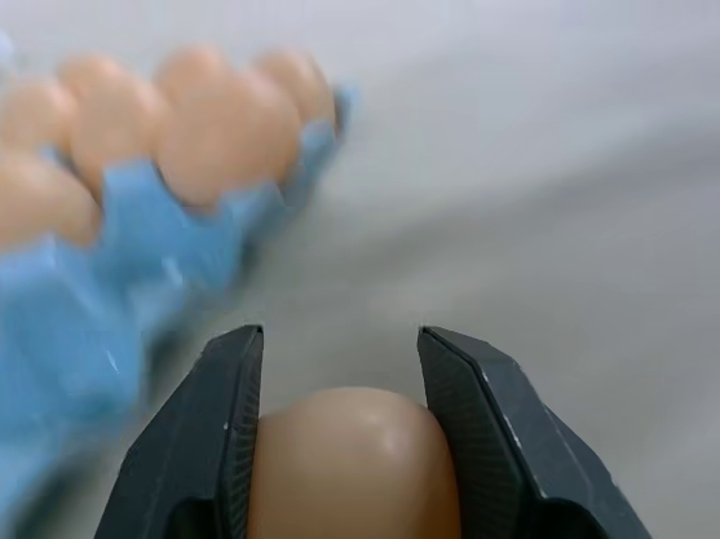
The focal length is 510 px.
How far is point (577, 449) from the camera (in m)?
0.064
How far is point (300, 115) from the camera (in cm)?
19.0
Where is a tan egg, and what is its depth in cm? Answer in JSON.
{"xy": [230, 138], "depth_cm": 16.5}
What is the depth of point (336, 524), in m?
0.071
